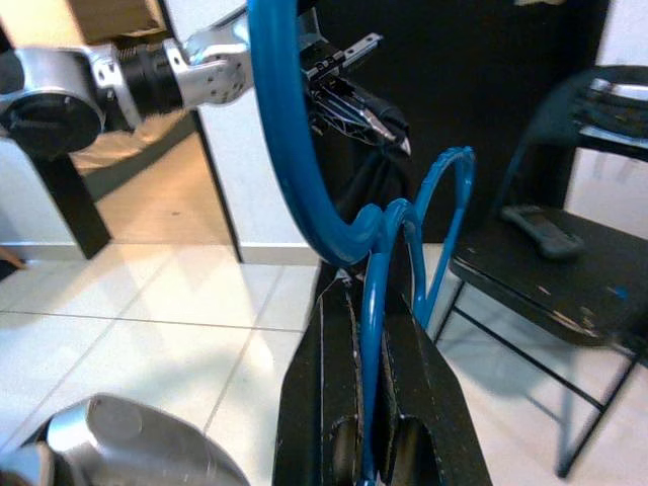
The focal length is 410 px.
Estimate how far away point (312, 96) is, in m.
0.313
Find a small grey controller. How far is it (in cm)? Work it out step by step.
Position in the image: (557, 245)
Edge pixels: (509, 206), (574, 257)
Apparent size = √((574 − 509)² + (257 − 206)²) = 83 px
Real size ≈ 18.1 cm
Depth = focal length × real size / apparent size = 410 × 18.1 / 83 = 89.4 cm
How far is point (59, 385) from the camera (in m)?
1.075
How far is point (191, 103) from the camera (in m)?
0.341
